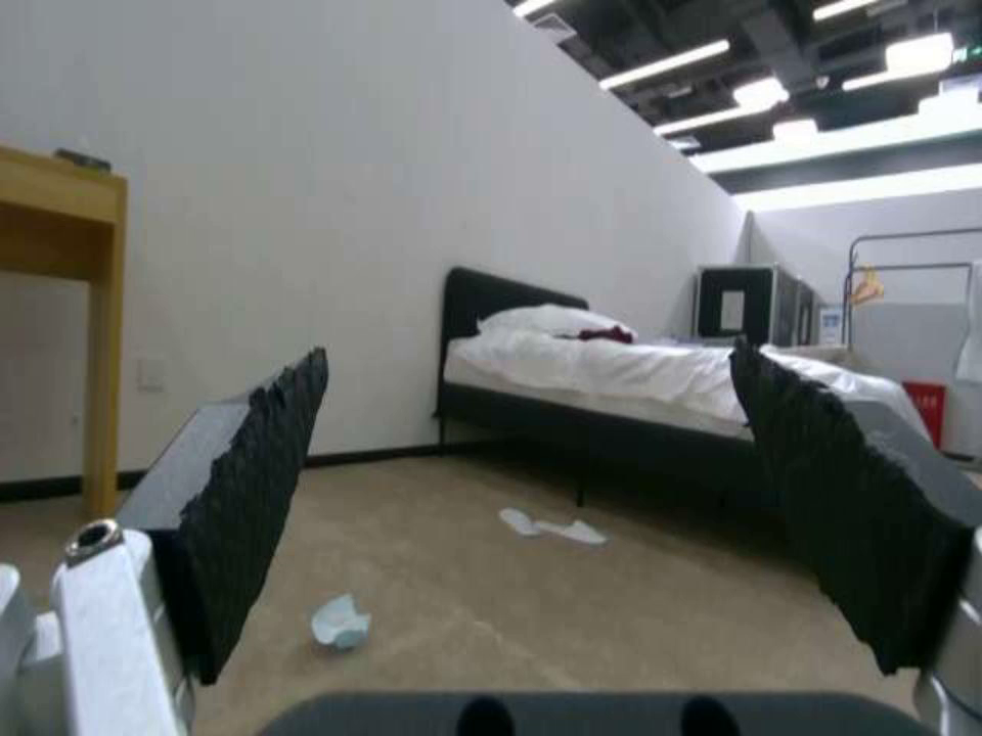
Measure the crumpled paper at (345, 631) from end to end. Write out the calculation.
Actual span ~ 10.4 cm
Opposite edges: (321, 606), (358, 645)
Apparent span = sqrt((358 - 321)**2 + (645 - 606)**2) = 54 px
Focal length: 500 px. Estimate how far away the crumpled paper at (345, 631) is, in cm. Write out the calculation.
Distance = focal length * actual span / apparent span = 500 * 10.4 / 54 = 96.3 cm
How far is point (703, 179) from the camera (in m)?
5.204
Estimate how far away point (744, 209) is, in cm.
609.8
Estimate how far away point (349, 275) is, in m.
2.405
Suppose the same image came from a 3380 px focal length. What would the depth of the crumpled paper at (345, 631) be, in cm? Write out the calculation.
Distance = focal length * actual span / apparent span = 3380 * 10.4 / 54 = 651.0 cm
